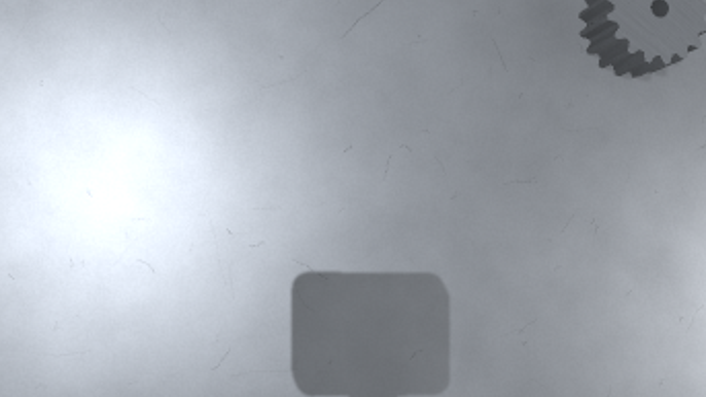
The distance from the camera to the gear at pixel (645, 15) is 24.6 cm.
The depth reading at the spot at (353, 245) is 24.3 cm.
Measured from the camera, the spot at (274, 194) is 24.0 cm away.
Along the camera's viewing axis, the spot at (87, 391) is 22.5 cm out.
